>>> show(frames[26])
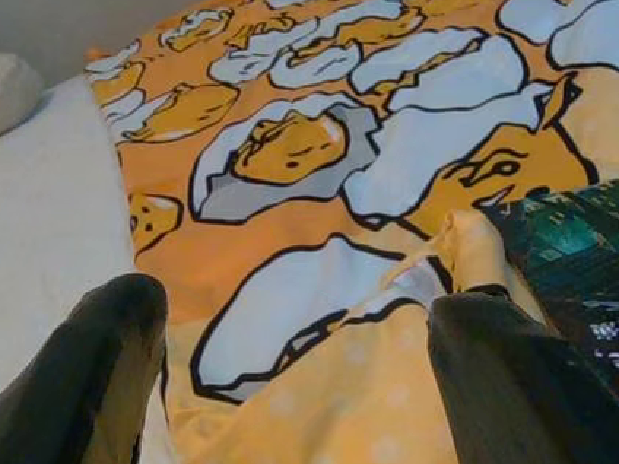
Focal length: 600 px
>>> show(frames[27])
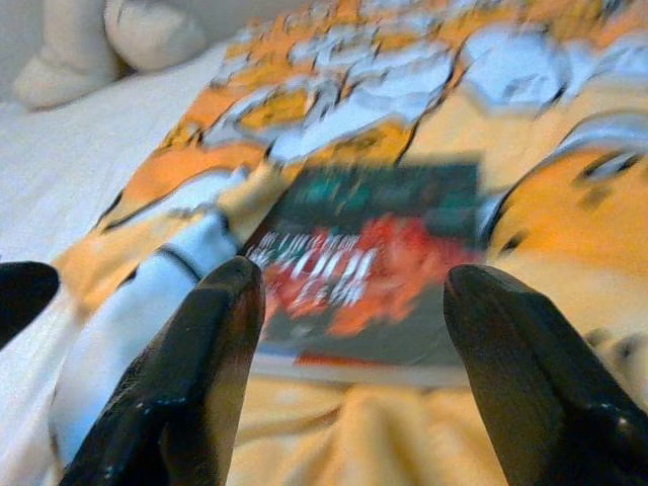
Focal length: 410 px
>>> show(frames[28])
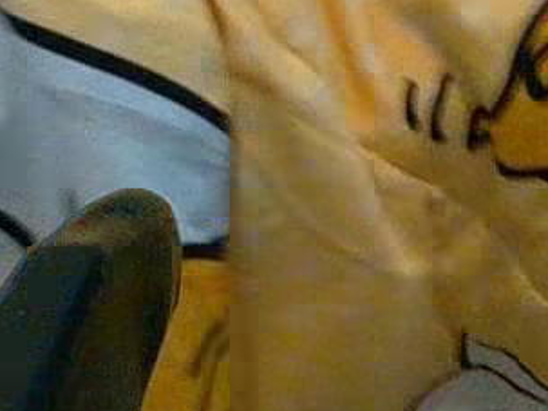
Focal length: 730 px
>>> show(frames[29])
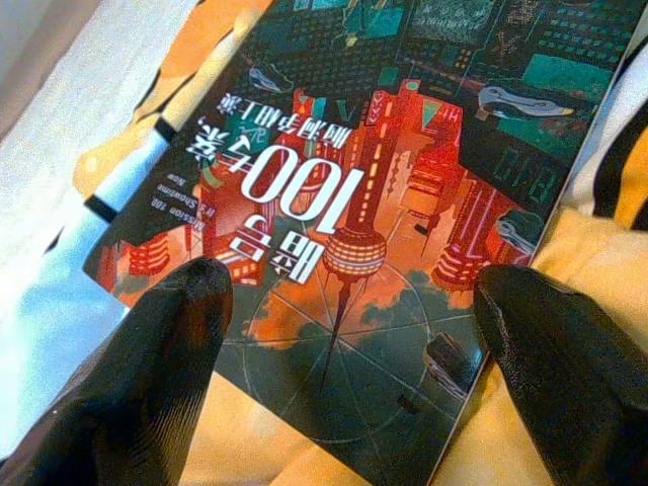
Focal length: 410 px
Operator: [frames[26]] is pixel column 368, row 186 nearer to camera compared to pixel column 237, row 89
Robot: Yep.
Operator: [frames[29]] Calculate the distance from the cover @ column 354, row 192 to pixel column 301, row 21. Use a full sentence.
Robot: The direct distance between the cover @ column 354, row 192 and pixel column 301, row 21 works out to 3.5 inches.
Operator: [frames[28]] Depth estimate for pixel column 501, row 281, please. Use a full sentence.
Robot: Looking through the camera, pixel column 501, row 281 is about 13.4 inches away.
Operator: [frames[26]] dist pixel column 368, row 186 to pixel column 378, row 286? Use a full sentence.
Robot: As the crow flies, pixel column 368, row 186 to pixel column 378, row 286 is 4.9 inches.
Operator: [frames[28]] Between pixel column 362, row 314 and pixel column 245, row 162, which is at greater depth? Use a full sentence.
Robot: Ranking pixel column 362, row 314 and pixel column 245, row 162 by depth, the farther comes out as pixel column 362, row 314.
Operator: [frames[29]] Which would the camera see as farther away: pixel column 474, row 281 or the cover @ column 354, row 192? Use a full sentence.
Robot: Of pixel column 474, row 281 and the cover @ column 354, row 192, the one sitting further away is the cover @ column 354, row 192.
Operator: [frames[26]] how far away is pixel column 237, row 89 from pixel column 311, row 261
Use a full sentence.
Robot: The vector from pixel column 311, row 261 to pixel column 237, row 89 has a length of 14.4 inches.
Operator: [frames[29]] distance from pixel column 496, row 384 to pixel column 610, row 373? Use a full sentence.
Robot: The direct distance between pixel column 496, row 384 and pixel column 610, row 373 works out to 1.6 inches.
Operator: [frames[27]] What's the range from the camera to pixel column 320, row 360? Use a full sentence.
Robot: In camera coordinates, pixel column 320, row 360 has a depth of 7.1 inches.
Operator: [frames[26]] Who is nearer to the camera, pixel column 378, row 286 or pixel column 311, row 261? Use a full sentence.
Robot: Comparing pixel column 378, row 286 with pixel column 311, row 261, the nearer to the camera is pixel column 378, row 286.
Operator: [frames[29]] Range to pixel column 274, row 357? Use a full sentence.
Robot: The camera sees pixel column 274, row 357 at a depth of 4.7 inches.
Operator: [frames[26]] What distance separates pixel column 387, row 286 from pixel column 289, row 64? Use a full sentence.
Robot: The Euclidean distance from pixel column 387, row 286 to pixel column 289, row 64 measures 17.4 inches.
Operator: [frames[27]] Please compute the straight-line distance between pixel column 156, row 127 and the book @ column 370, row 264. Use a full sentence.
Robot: The 3D distance between pixel column 156, row 127 and the book @ column 370, row 264 comes to 20.2 inches.
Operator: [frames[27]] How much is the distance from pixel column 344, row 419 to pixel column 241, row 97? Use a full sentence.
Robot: The actual distance between pixel column 344, row 419 and pixel column 241, row 97 is close to 21.2 inches.
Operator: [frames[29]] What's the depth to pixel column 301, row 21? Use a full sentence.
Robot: The camera sees pixel column 301, row 21 at a depth of 6.7 inches.
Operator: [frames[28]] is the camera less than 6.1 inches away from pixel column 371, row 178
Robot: Nope.
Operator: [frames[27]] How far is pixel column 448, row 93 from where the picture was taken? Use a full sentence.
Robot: The depth of pixel column 448, row 93 is 16.3 inches.
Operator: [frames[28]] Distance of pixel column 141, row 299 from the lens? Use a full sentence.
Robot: The camera is separated from pixel column 141, row 299 by 3.6 inches.
